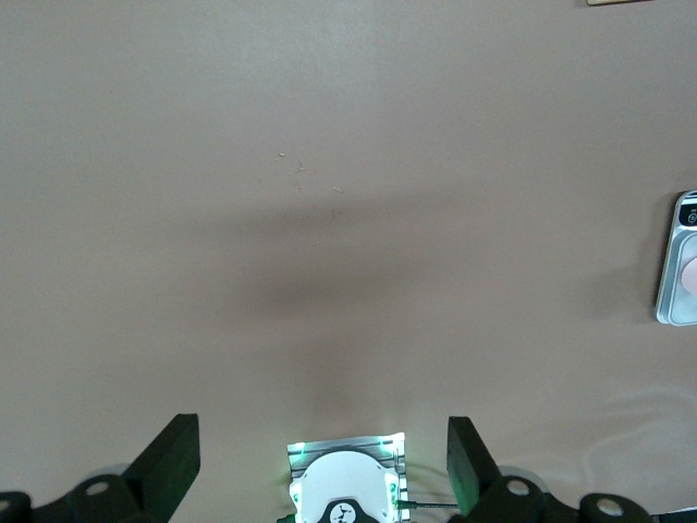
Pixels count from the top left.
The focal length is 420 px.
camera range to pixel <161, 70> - 0.487 meters.
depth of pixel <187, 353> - 0.626 meters.
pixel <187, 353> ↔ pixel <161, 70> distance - 0.385 meters.
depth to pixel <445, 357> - 0.655 meters.
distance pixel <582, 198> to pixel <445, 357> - 0.300 meters.
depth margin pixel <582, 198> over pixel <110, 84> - 0.084 meters.
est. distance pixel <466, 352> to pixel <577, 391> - 0.214 meters.
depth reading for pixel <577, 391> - 0.694 meters.
